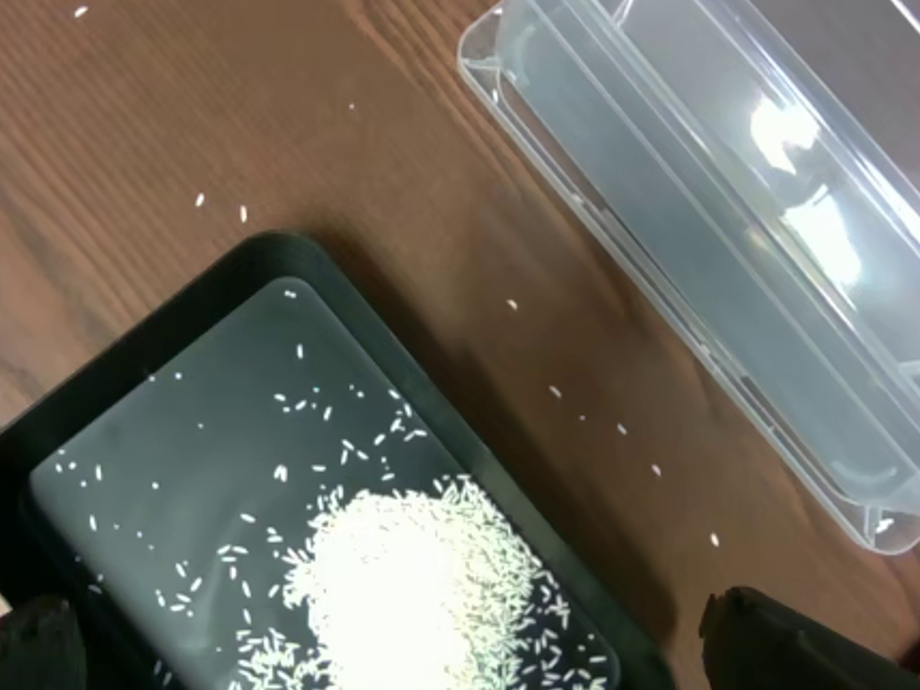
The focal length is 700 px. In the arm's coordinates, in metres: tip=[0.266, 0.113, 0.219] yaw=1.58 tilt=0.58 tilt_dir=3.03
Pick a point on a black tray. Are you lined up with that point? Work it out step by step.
Black tray: pixel (24, 534)
Going straight down, the gripper lands at: (346, 512)
Error right in the image: about -0.144 m
Error up in the image: about -0.011 m
Image right, in the arm's axes = (cos(yaw), sin(yaw)) = (cos(1.58), sin(1.58)) = (-0.009, 1.000)
Image up, in the arm's axes = (-sin(yaw), cos(yaw)) = (-1.000, -0.009)
Move = error right * image right + error up * image up = -0.144 * (-0.009, 1.000) + (-0.011) * (-1.000, -0.009) = (0.012, -0.144) m
Goal = tip + move = (0.266, 0.113) + (0.012, -0.144) = (0.278, -0.031) m
Distance to move = sqrt(0.012^2 + (-0.144)^2) = 0.144 m
Lined up (within 0.02 m)? 0.144 >= 0.02, so no
